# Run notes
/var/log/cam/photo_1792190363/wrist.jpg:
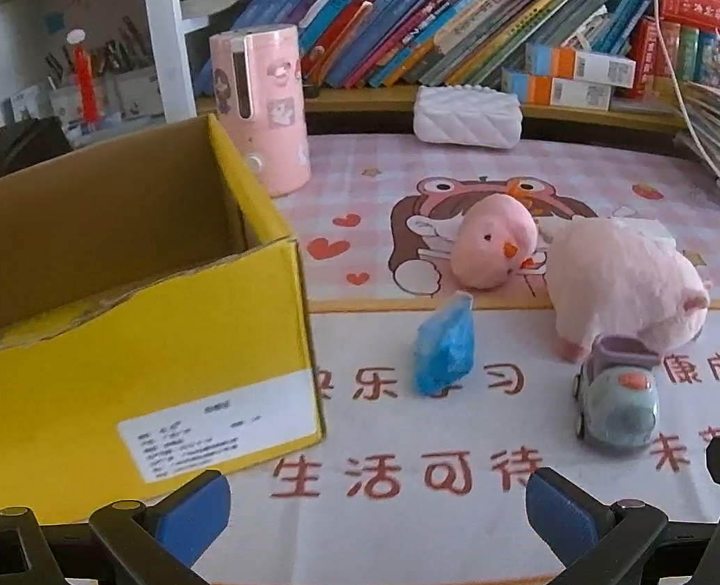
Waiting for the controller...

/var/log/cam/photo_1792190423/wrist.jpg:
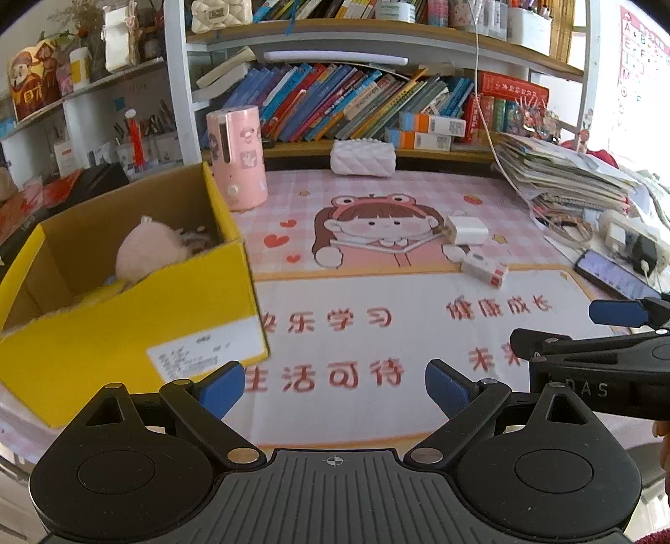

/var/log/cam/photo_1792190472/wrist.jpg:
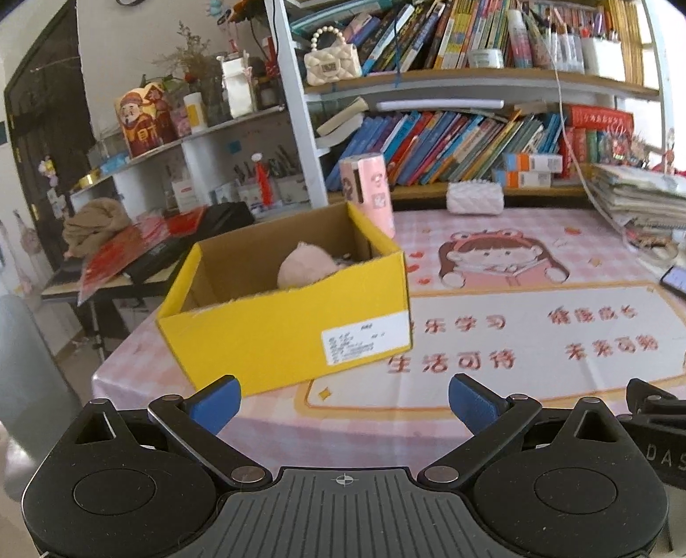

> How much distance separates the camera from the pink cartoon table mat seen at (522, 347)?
Around 12.1 in.
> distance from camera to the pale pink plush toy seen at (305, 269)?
Around 14.9 in.
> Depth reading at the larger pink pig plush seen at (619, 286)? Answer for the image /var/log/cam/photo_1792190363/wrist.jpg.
Around 10.2 in.
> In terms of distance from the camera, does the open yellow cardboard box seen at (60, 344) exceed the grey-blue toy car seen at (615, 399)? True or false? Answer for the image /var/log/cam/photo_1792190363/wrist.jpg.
False.
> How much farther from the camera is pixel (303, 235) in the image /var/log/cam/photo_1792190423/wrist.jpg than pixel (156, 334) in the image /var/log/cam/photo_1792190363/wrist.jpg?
9.0 in.
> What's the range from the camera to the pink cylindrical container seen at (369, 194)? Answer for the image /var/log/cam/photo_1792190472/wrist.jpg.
Around 22.0 in.
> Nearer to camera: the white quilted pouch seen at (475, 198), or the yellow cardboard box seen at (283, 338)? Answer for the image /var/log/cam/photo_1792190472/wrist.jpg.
The yellow cardboard box.
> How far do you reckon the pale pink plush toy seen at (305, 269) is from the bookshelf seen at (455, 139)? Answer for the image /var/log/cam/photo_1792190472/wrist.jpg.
Around 22.3 in.
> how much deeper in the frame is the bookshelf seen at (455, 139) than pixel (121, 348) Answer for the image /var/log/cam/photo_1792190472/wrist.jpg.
Around 10.4 in.
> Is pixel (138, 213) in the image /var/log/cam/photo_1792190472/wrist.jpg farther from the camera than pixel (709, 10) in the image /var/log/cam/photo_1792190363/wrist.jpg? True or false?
True.
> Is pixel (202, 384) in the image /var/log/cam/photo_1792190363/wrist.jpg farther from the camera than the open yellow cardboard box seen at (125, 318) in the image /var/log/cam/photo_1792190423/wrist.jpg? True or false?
True.
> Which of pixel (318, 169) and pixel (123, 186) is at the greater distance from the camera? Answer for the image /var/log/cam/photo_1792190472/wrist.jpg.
Pixel (123, 186).
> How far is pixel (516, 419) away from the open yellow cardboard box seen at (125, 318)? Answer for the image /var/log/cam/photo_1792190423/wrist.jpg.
Around 8.3 in.
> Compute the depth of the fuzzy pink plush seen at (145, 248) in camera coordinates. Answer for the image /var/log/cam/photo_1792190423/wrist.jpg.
Around 9.5 in.
